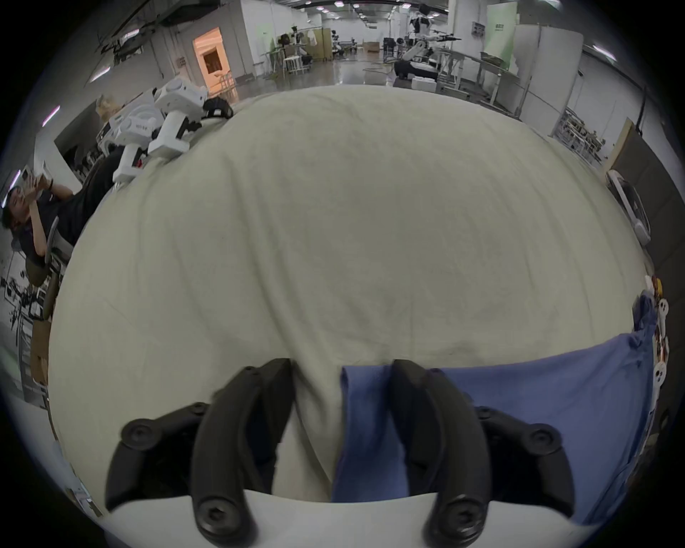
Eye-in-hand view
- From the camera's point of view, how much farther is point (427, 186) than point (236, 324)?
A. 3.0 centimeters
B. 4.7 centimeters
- B
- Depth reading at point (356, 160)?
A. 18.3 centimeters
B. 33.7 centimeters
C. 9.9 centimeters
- A
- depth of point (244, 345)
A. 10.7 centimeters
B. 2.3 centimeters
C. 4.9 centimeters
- A
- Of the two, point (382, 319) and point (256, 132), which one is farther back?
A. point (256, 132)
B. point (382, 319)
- A
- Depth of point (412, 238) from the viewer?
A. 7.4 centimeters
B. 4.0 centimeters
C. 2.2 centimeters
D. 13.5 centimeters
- D
